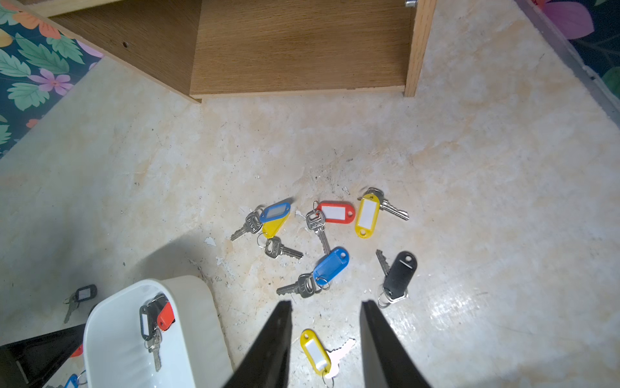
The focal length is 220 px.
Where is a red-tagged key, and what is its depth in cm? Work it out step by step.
Location: (339, 212)
Endpoints: (322, 211), (355, 213)
Apparent size = sqrt((355 - 322)^2 + (213 - 211)^2) = 33 px
True size: about 4.0 cm
Depth = focal length * true size / apparent size = 220 * 4.0 / 33 = 26.7 cm
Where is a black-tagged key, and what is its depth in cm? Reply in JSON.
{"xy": [403, 268], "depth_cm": 23.7}
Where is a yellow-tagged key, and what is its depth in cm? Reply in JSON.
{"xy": [369, 206], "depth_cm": 25.1}
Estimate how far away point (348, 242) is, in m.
0.258
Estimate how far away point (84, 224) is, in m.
0.405
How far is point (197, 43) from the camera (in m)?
0.318
